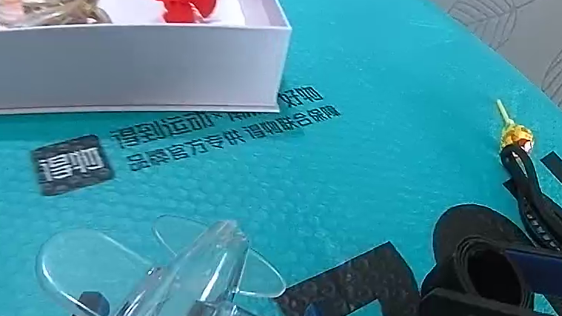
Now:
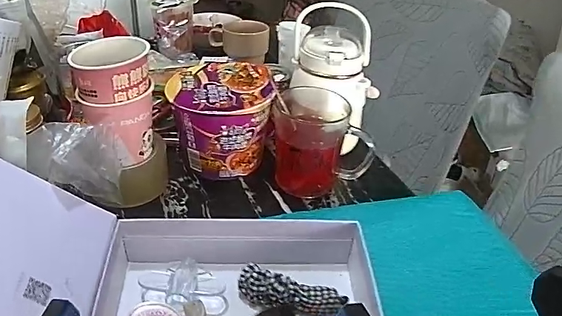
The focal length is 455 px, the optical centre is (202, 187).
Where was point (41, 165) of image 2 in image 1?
out of view
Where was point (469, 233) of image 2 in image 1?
out of view
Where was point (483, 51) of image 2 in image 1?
out of view
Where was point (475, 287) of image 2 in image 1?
out of view
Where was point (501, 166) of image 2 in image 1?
hidden
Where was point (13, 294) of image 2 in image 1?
out of view
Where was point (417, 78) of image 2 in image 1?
out of view
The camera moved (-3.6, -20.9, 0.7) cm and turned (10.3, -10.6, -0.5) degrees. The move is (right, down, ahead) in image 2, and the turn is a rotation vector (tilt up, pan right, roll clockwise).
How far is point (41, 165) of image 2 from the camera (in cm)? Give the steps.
Same point in image 1: out of view, so can't triangulate
Depth ~ 39.3 cm
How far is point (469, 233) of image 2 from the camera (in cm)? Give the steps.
Same point in image 1: out of view, so can't triangulate
Depth ~ 43.0 cm
